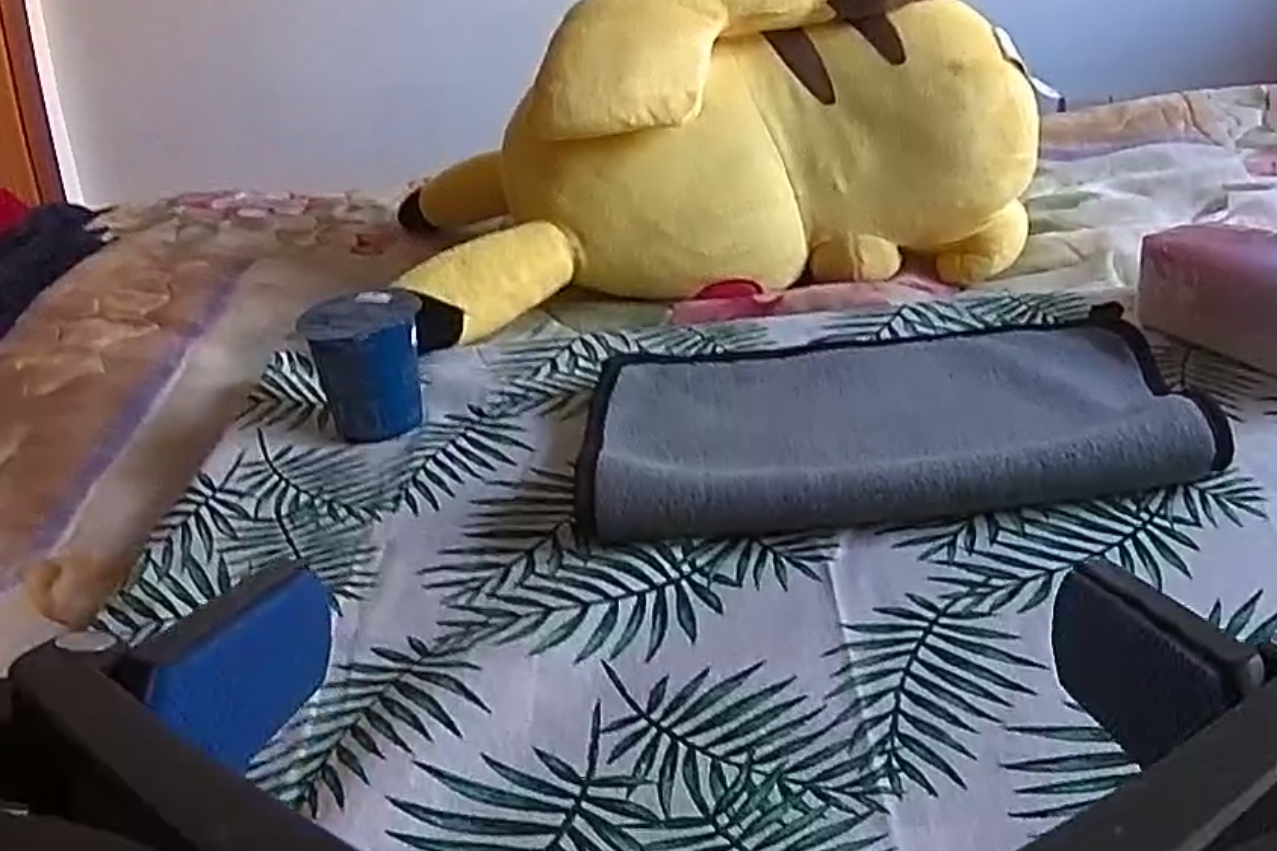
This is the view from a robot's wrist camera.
The large yellow plush toy at 826,126 is the target. Does the grey towel at 878,433 need to go farther from the camera or closer to it to reach it? Answer with one word. Answer in JSON. -> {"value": "farther"}
Considering only horizontal position, should the blue can at 365,336 be moved right or left to be centred in the frame? Answer in JSON. -> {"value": "right"}
Which way sideways should the grey towel at 878,433 move so that it sits halfway across the photo horizontally? Answer in JSON. -> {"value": "left"}
Is the blue can at 365,336 over 3.8 inches wide? Answer in JSON. -> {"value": false}
Is the large yellow plush toy at 826,126 sitting left or right of the blue can at 365,336 in the photo? Answer in JSON. -> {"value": "right"}
relative to the blue can at 365,336, is the large yellow plush toy at 826,126 down or up in the photo
Answer in JSON. -> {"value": "up"}
Image question: is the grey towel at 878,433 up or down from the large yellow plush toy at 826,126? Answer in JSON. -> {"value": "down"}
